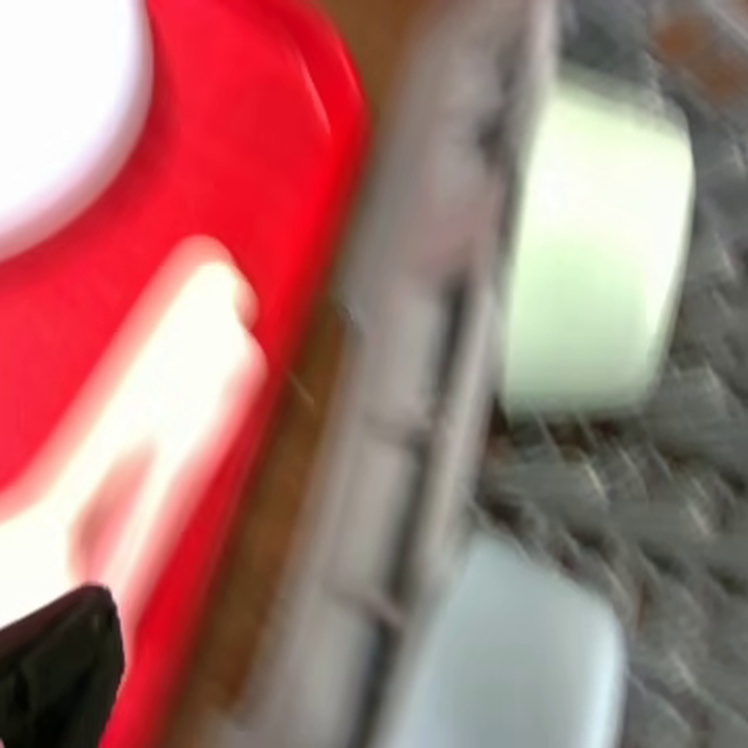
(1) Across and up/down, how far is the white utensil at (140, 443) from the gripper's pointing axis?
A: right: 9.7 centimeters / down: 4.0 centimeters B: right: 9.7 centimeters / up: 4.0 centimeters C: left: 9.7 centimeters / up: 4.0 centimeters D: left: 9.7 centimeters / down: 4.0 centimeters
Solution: D
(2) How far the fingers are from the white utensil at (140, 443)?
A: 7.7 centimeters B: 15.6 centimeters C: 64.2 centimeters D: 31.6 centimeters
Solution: B
